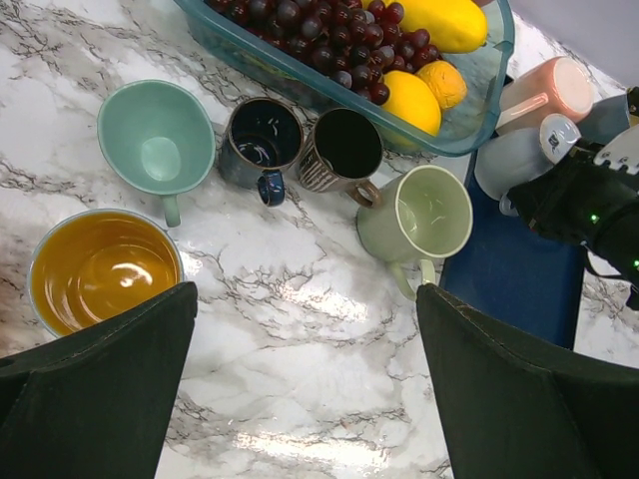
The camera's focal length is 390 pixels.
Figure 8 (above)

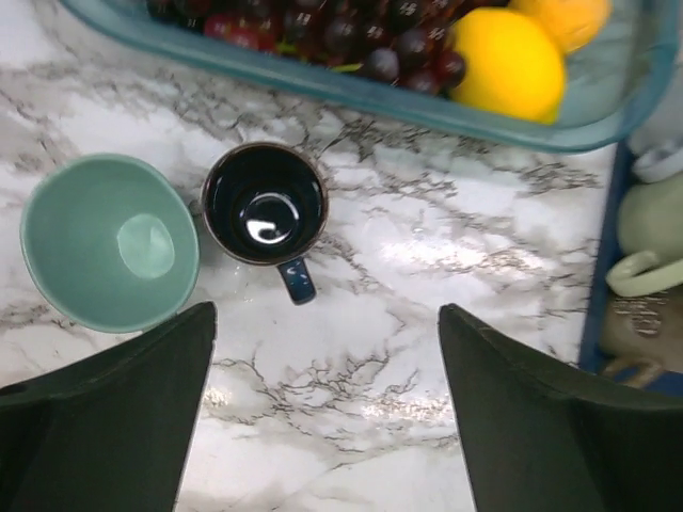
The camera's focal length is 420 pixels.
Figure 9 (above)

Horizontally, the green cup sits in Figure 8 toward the right.
